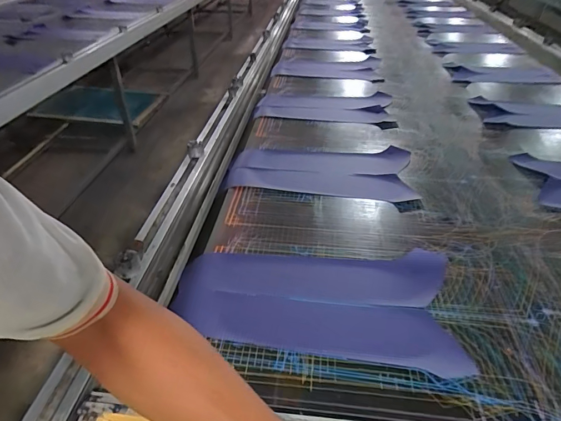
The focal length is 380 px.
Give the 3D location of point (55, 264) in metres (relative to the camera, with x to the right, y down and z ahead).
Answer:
(-0.156, 0.037, 0.266)

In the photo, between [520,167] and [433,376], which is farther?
[520,167]

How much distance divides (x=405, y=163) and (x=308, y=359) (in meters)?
0.621

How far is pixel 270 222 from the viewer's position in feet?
2.591

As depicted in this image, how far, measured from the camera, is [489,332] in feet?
1.881

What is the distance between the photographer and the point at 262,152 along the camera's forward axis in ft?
3.380

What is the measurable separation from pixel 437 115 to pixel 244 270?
3.046 ft

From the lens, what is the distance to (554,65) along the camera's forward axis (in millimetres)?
1656

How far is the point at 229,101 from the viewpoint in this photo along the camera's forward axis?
1.321 m

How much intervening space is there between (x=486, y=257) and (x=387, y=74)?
112.3 centimetres

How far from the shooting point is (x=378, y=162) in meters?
0.989

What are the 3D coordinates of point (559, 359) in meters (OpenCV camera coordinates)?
(0.390, 0.209, 0.538)

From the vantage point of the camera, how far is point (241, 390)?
30.9 cm

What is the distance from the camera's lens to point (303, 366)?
1.740ft

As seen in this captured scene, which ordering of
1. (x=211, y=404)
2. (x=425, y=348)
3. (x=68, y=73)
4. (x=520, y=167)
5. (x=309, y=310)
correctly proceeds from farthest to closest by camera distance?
(x=68, y=73) → (x=520, y=167) → (x=309, y=310) → (x=425, y=348) → (x=211, y=404)

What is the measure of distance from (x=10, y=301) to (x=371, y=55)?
1.886m

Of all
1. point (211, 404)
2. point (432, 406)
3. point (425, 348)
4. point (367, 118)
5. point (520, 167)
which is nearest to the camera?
point (211, 404)

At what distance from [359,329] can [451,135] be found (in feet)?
2.511

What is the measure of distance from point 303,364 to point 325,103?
1019 mm

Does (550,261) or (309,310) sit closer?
(309,310)

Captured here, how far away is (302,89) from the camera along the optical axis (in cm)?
150.3

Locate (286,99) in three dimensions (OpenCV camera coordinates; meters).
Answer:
(0.021, -0.409, 1.412)

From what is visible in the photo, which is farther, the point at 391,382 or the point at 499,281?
the point at 499,281
